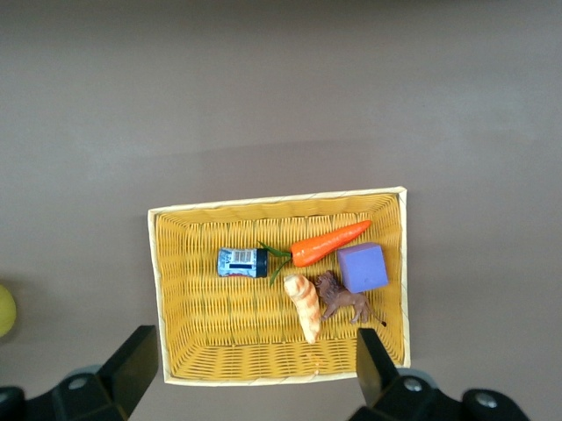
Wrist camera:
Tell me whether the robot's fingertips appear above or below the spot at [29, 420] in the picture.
above
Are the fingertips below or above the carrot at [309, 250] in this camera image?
below
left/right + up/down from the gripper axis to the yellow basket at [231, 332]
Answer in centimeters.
left by 7.3 centimeters, down by 19.1 centimeters
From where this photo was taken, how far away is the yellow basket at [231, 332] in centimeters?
57.2 centimeters
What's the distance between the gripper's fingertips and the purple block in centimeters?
36.8 centimeters
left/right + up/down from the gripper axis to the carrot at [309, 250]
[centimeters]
right by 5.6 centimeters, down by 4.4 centimeters
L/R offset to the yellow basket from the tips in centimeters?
left by 7.3 centimeters
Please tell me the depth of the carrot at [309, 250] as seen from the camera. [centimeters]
53.4 centimeters
